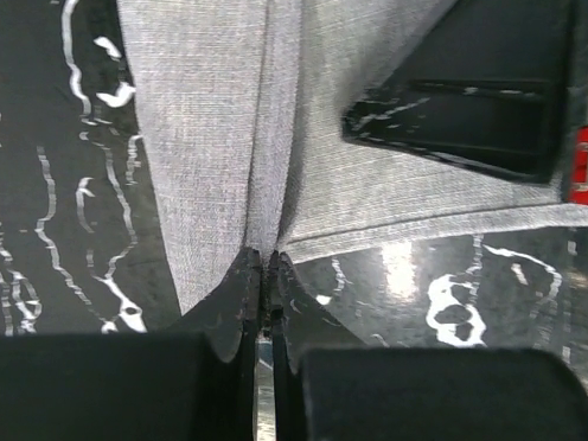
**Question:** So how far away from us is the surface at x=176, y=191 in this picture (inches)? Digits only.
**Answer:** 7.8

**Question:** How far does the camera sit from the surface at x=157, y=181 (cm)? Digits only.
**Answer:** 20.0

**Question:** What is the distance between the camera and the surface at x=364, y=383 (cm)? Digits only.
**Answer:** 3.3

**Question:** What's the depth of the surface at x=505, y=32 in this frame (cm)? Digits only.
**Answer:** 13.0

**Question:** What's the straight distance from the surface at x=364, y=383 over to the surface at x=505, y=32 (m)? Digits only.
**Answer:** 0.128

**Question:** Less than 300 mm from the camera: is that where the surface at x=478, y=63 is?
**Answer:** Yes.

